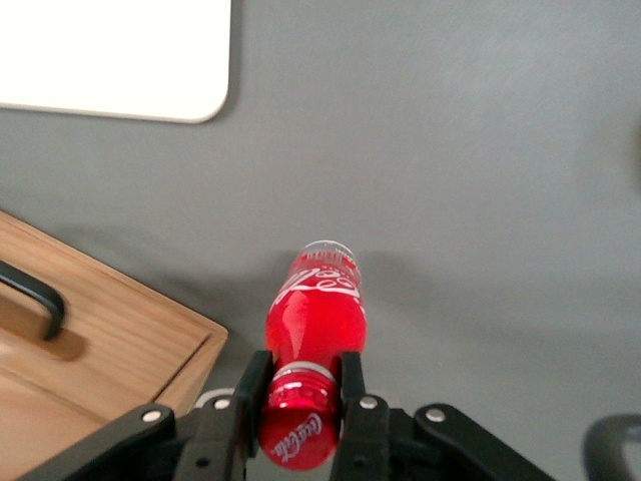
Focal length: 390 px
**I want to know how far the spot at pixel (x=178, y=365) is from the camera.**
12.3 in.

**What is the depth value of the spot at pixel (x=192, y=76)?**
13.6 in.

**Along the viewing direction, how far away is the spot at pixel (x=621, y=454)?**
16.3 in.

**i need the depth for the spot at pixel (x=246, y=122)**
14.1 in.

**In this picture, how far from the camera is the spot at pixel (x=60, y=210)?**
15.2 in.

